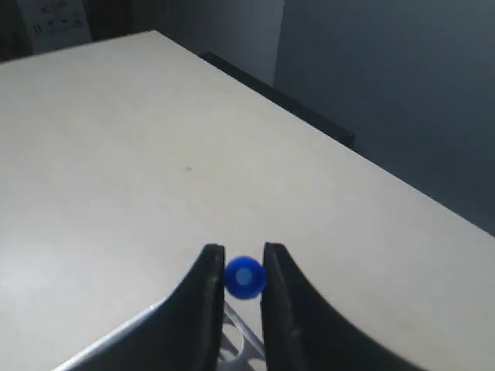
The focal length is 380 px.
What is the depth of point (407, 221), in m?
0.42
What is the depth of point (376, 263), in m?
0.37
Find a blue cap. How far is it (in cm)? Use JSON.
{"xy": [245, 277], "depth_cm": 11.2}
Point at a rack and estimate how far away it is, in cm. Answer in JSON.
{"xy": [231, 346], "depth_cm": 21.9}
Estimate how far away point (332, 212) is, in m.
0.42
